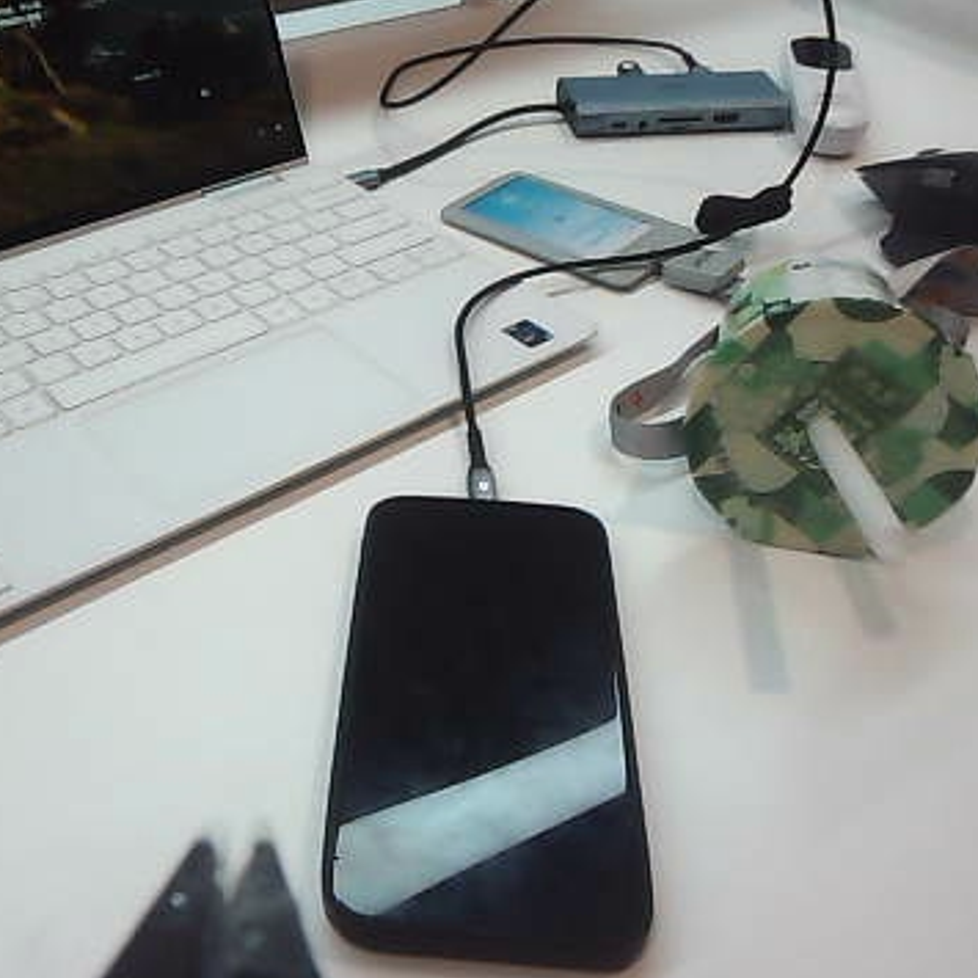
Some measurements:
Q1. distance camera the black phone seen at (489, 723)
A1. 348 millimetres

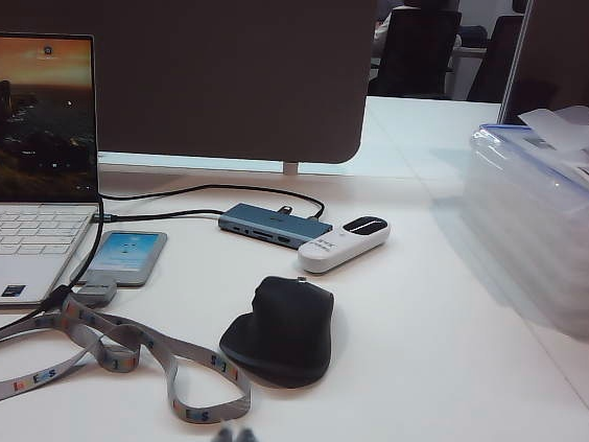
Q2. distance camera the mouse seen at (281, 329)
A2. 333 millimetres

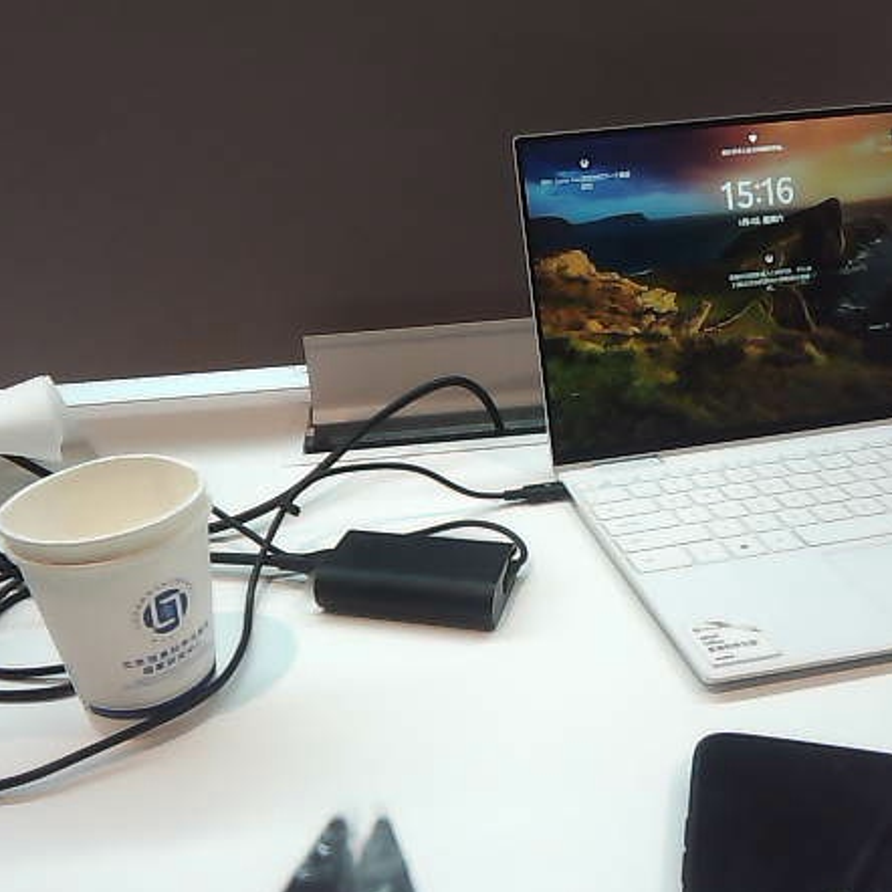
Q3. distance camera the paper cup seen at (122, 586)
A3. 331 millimetres

